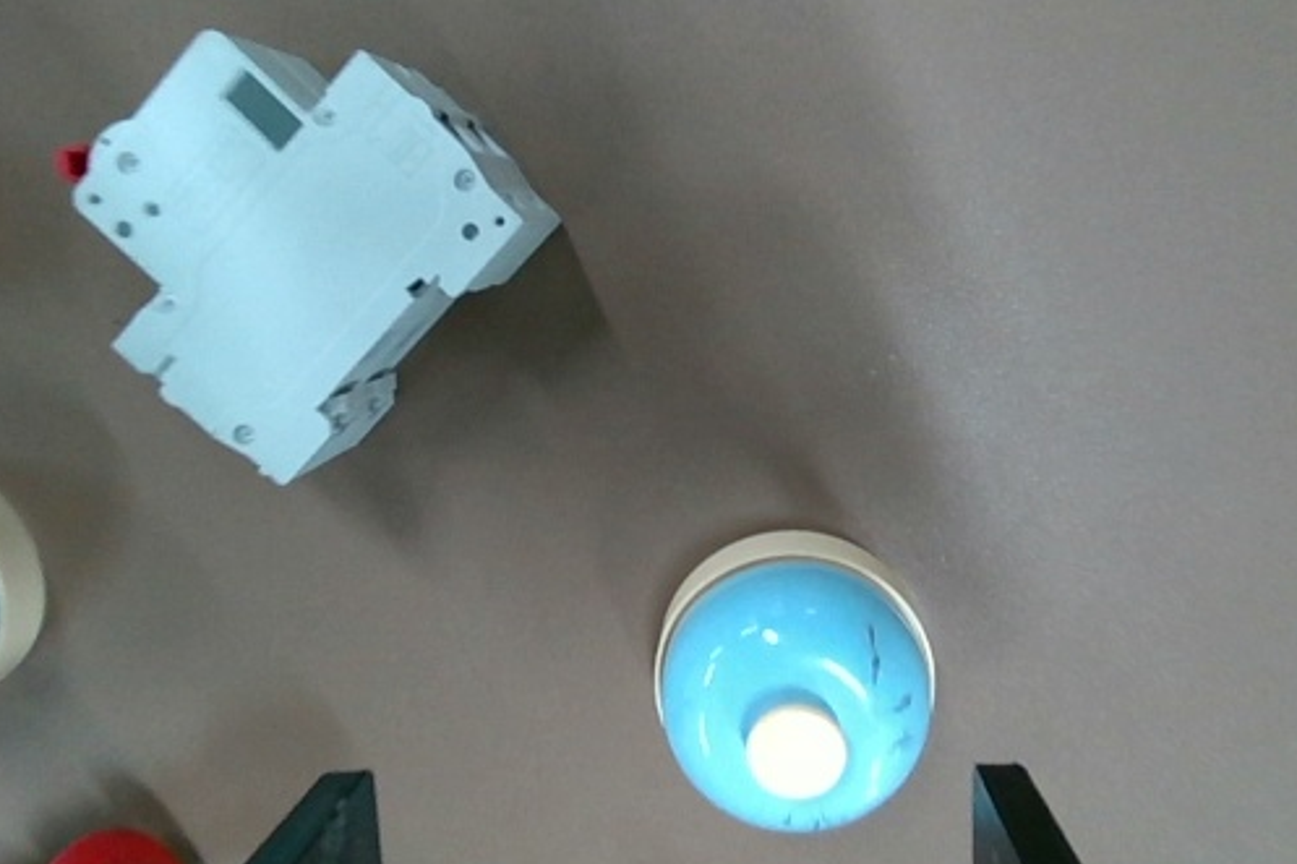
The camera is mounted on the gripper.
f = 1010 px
Query: From the camera's view, which side of the blue dome-shaped bell should you push, right or left, to slide it away from the white plastic circuit breaker?
Result: left
Query: Zoomed in at the bottom of this image and scrolling up, which of the blue dome-shaped bell or the white plastic circuit breaker comes into view first?
Result: the blue dome-shaped bell
Query: Measuring x from the photo's centre, increasing to the right, is the white plastic circuit breaker's horizontal error positive or negative?
Result: negative
